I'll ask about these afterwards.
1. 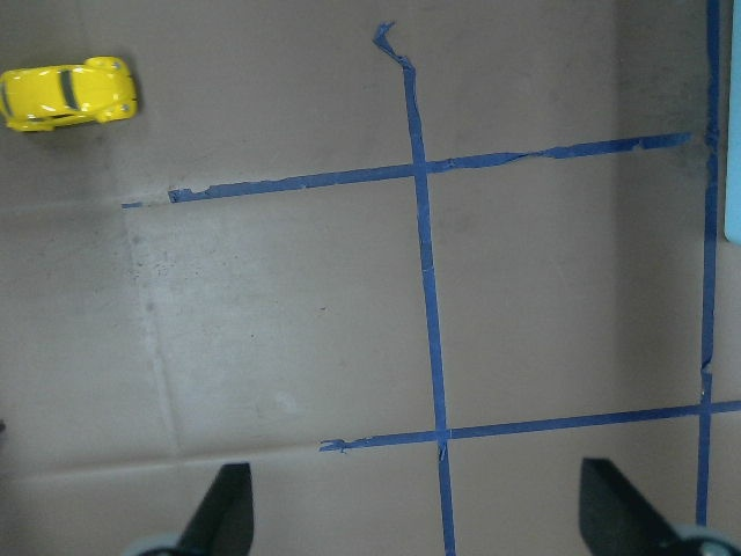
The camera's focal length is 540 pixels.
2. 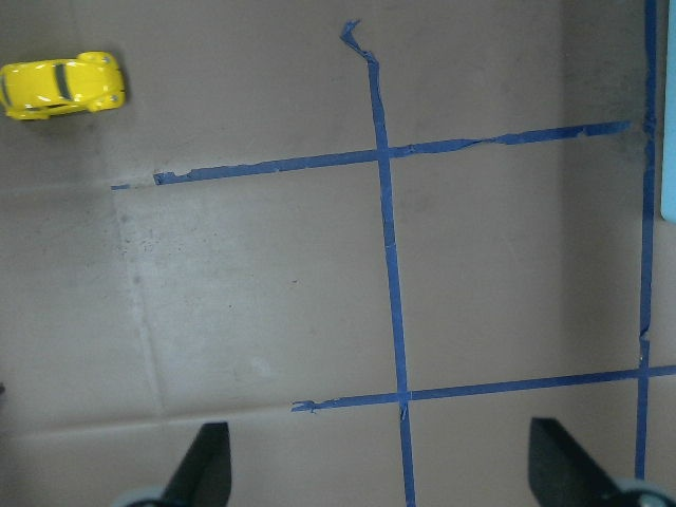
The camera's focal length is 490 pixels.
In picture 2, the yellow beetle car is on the left.
